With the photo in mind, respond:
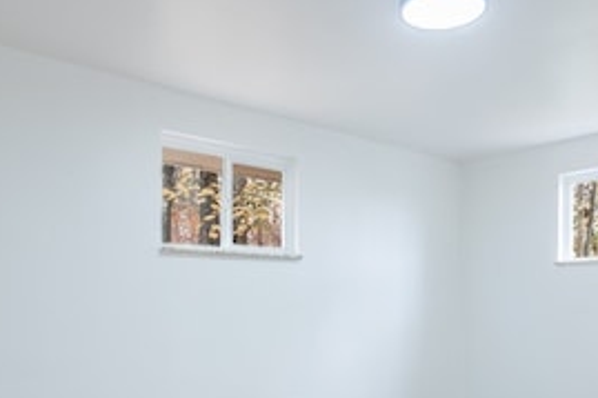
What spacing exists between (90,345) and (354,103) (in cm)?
208

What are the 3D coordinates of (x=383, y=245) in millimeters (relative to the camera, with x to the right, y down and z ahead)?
(667, 389, 4412)

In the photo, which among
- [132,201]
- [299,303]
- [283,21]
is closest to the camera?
[283,21]

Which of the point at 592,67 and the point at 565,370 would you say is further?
the point at 565,370

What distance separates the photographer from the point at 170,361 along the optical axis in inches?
127

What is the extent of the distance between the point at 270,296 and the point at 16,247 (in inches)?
58.6

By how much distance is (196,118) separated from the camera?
358 cm

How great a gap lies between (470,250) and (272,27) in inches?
115

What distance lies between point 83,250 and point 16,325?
494 mm

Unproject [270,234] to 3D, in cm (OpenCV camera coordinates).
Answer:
(-18, 27, 390)

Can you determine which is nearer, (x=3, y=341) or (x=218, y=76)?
(x=3, y=341)

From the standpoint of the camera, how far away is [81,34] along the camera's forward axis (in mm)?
2863

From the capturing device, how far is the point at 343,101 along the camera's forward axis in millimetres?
3631

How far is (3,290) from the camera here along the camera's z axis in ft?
9.20

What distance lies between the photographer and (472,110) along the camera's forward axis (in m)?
3.71

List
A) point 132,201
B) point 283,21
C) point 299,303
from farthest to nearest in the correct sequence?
1. point 299,303
2. point 132,201
3. point 283,21

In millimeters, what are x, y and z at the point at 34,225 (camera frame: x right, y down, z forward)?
(-1291, 163, 2950)

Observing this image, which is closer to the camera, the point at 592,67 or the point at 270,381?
the point at 592,67

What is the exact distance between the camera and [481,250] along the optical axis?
188 inches

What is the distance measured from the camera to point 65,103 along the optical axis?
3.15 meters

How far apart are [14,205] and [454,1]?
220 cm

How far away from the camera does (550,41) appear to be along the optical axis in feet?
9.01

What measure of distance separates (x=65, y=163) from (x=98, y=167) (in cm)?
16
